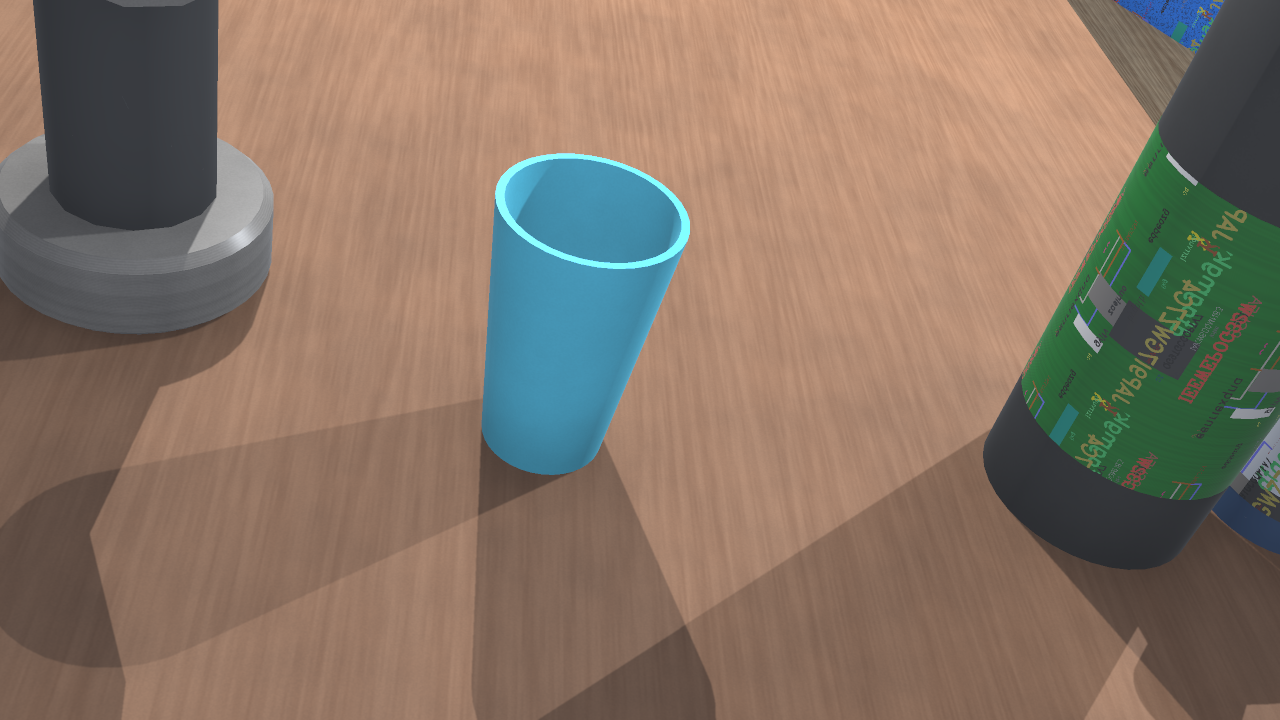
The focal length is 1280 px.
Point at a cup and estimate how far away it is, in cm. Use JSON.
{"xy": [571, 304], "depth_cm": 40.5}
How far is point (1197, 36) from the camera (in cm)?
349.0
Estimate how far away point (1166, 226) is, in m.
0.423
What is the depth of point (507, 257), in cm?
40.8
